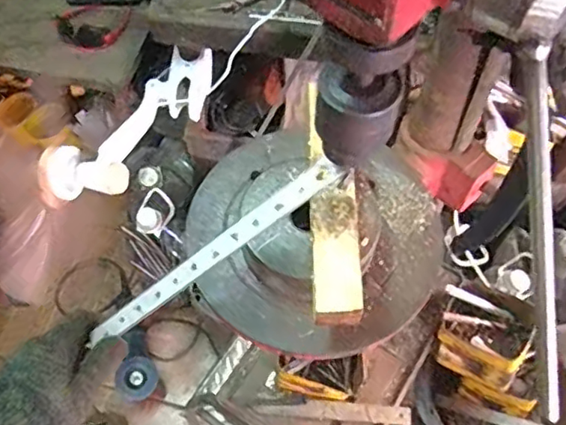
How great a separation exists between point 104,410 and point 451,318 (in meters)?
0.822

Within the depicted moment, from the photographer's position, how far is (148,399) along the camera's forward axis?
1330 millimetres

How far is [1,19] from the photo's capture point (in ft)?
4.191

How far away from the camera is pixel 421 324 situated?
0.919 m

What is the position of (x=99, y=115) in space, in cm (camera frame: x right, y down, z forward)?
(-41.6, -22.1, 130.3)

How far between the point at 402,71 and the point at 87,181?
24.96 inches

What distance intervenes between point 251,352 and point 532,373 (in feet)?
1.429

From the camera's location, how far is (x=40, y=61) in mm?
1305

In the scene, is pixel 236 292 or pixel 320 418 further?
pixel 320 418

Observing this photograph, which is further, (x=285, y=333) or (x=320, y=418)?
(x=320, y=418)

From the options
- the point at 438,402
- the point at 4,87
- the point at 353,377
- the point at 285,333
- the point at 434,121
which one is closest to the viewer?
the point at 285,333

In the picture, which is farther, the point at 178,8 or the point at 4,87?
the point at 4,87

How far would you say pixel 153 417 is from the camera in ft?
4.319

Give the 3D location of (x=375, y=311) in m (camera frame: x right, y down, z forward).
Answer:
(0.083, 0.090, 0.546)

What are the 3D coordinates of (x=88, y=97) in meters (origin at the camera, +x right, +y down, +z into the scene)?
(-0.441, -0.261, 1.301)

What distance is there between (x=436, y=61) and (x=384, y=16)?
29.6cm

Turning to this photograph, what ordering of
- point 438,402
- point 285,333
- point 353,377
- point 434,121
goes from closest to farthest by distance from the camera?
point 285,333 < point 434,121 < point 353,377 < point 438,402

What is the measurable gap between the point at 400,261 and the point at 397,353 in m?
0.376

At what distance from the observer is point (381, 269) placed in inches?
22.36

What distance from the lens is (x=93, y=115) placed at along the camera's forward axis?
51.49 inches

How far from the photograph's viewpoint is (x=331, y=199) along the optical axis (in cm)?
51.0

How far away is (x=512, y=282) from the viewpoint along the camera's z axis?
111.8 cm

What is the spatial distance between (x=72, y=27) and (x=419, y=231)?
926 mm
